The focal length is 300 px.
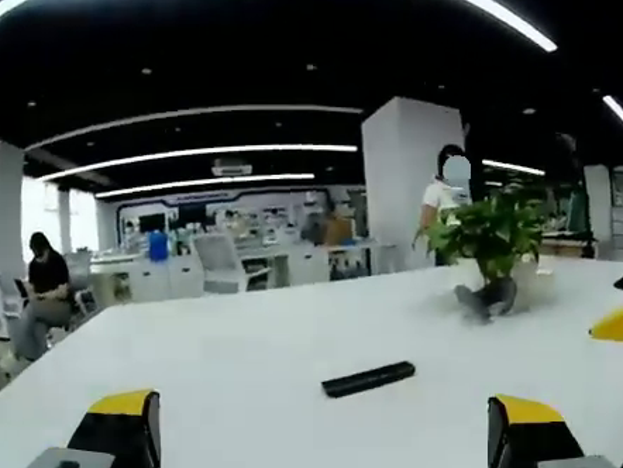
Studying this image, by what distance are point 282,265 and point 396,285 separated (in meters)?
1.886

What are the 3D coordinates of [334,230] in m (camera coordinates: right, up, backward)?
(0.258, 0.038, -3.304)

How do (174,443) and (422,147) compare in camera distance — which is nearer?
(174,443)

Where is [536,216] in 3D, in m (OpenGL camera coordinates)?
(0.567, 0.052, -0.598)

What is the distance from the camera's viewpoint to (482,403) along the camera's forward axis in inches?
11.71

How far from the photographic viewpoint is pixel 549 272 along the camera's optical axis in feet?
2.216

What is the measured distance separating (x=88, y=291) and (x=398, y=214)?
3140 mm

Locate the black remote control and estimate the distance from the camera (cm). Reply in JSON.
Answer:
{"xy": [368, 378], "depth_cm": 40.6}

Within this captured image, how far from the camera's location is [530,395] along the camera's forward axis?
0.278 meters

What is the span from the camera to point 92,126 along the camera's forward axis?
8.666ft

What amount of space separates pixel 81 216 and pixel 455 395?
5034 millimetres

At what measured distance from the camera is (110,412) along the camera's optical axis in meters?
0.071

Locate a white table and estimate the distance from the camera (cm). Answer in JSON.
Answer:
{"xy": [257, 351], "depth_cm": 57.1}

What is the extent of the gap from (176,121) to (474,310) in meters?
3.792

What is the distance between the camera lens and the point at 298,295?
41.19 inches

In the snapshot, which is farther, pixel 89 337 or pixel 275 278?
pixel 275 278

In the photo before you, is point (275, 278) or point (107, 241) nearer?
point (275, 278)

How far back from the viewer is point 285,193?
459.5 centimetres

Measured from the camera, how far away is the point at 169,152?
3915 millimetres
